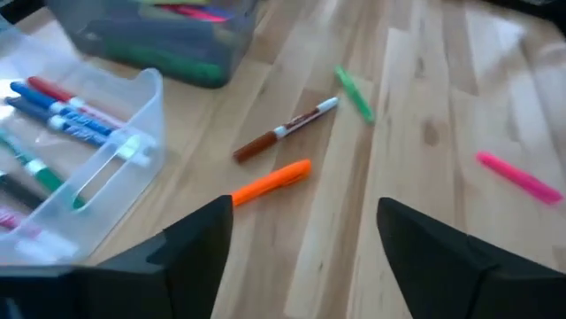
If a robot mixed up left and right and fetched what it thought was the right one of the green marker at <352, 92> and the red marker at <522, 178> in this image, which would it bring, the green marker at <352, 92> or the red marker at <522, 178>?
the green marker
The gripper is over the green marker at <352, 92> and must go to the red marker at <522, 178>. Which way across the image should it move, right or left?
right
